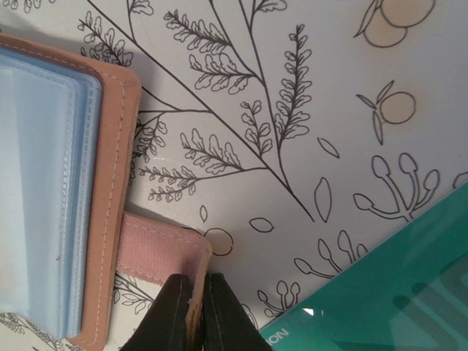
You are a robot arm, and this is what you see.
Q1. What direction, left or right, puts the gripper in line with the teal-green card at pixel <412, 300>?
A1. right

